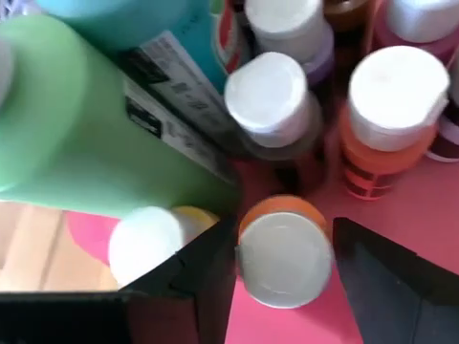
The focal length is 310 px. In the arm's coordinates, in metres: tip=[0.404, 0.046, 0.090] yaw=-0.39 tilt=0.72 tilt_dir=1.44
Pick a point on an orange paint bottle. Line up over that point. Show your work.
Orange paint bottle: pixel (283, 253)
Going straight down, the gripper lands at: (286, 228)
Error right in the picture ≈ 0.001 m
Error up in the picture ≈ -0.010 m
Picture right, in the arm's axes = (cos(yaw), sin(yaw)) = (cos(-0.39), sin(-0.39)) = (0.925, -0.380)
Picture up, in the arm's axes = (-sin(yaw), cos(yaw)) = (0.380, 0.925)
Move = error right × picture right + error up × picture up = 0.001 × (0.925, -0.380) + (-0.010) × (0.380, 0.925) = (-0.003, -0.010) m
Goal = tip + move = (0.404, 0.046) + (-0.003, -0.010) = (0.401, 0.036) m
Length of the move = √((-0.003)² + (-0.010)²) = 0.010 m
Lined up before moving (within 0.02 m)? 0.010 < 0.02, so yes
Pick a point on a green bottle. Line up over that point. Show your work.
Green bottle: pixel (83, 134)
Going straight down, the gripper lands at: (286, 228)
Error right in the picture ≈ -0.041 m
Error up in the picture ≈ 0.016 m
Picture right, in the arm's axes = (cos(yaw), sin(yaw)) = (cos(-0.39), sin(-0.39)) = (0.925, -0.380)
Picture up, in the arm's axes = (-sin(yaw), cos(yaw)) = (0.380, 0.925)
Move = error right × picture right + error up × picture up = -0.041 × (0.925, -0.380) + 0.016 × (0.380, 0.925) = (-0.032, 0.030) m
Goal = tip + move = (0.404, 0.046) + (-0.032, 0.030) = (0.372, 0.076) m
Length of the move = √((-0.032)² + 0.030²) = 0.044 m
Lined up before moving (within 0.02 m)? 0.044 ≥ 0.02, so no
